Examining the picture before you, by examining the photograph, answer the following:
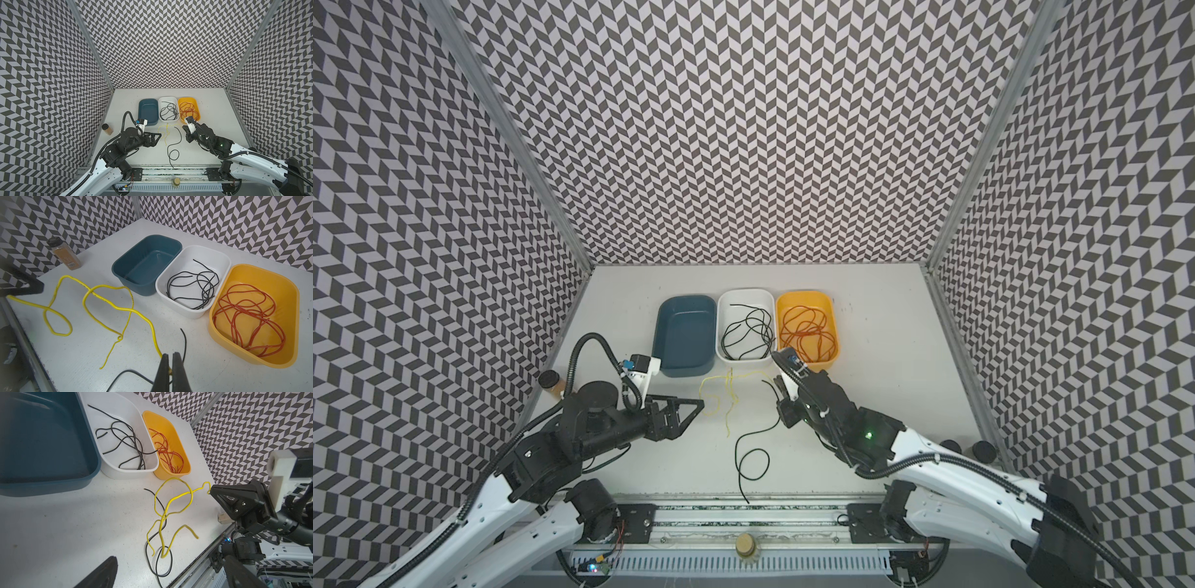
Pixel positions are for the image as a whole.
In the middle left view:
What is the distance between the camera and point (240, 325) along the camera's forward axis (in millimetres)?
295

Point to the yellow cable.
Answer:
[121, 309]

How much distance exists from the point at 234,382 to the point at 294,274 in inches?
17.25

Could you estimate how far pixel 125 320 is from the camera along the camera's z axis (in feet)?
1.101

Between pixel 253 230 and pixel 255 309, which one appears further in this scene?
pixel 253 230

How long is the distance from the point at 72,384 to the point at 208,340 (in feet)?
1.120

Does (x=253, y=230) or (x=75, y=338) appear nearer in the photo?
(x=75, y=338)

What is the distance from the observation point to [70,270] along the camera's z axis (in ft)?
1.630

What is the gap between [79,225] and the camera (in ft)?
1.722

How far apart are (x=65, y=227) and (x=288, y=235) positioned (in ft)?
2.927

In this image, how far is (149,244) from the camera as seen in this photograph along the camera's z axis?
1.588ft

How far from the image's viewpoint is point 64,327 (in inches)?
13.26

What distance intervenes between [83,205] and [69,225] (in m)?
0.108

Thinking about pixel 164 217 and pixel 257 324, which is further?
pixel 164 217

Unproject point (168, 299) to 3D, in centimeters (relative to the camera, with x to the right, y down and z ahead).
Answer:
(0.6, 0.7, 28.9)

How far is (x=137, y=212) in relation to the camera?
724mm

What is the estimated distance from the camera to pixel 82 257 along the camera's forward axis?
0.539 m

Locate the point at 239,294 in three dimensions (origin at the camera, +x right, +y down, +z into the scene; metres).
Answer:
(0.234, -0.009, 0.349)
